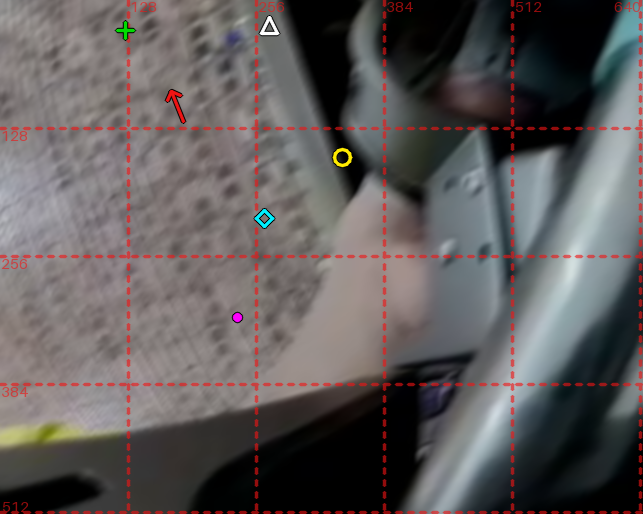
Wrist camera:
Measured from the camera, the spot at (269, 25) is 64.3 cm away.
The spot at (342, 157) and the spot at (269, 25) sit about 29.6 cm from each other.
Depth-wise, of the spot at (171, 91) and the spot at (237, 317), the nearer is the spot at (171, 91).
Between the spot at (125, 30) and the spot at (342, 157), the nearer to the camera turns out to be the spot at (342, 157).
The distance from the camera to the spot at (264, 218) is 116.9 cm.
